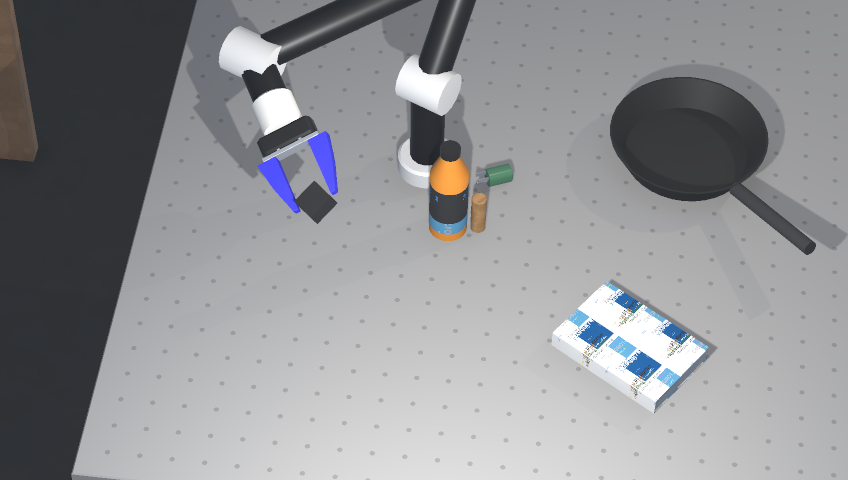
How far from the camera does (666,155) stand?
3.44 m

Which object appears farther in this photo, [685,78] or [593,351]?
[685,78]

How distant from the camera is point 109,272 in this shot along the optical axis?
443.8 centimetres

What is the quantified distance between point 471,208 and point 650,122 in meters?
0.36

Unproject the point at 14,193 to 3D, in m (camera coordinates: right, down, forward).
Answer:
(-0.828, -0.094, 4.566)

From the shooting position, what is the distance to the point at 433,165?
3256 millimetres

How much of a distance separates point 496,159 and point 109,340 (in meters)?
0.66

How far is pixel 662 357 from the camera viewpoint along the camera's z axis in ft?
10.39

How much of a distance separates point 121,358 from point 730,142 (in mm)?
990

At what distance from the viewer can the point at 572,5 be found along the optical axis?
143.97 inches

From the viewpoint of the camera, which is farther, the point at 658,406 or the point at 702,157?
the point at 702,157

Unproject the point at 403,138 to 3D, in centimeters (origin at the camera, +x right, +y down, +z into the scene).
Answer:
(-3.1, -15.6, 346.6)

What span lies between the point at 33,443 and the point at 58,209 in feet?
1.87

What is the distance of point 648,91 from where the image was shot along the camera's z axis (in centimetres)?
348.7

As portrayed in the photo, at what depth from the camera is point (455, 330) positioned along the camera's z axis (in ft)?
10.60

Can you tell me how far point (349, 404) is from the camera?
3144mm
